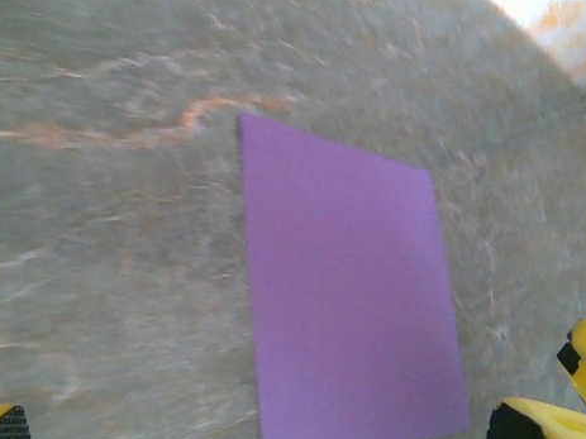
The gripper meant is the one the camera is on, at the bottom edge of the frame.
Relative to the end effector, the purple paper sheet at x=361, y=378 falls on the right.
Moving straight along its axis, the tool tip reaches the level of the purple paper sheet after 6 in.
